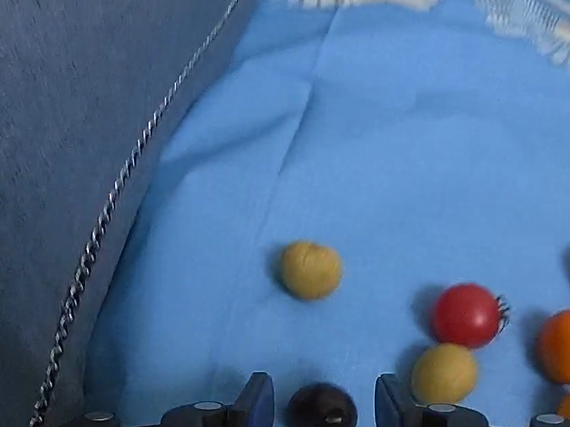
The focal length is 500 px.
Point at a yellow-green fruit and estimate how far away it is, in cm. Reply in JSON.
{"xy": [443, 371], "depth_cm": 19.9}
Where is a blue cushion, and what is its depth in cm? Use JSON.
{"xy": [7, 86], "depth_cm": 9.7}
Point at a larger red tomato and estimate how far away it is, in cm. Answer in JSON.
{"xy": [466, 315], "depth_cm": 21.5}
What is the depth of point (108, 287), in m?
0.199
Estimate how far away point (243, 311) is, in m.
0.207
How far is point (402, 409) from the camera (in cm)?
11.0
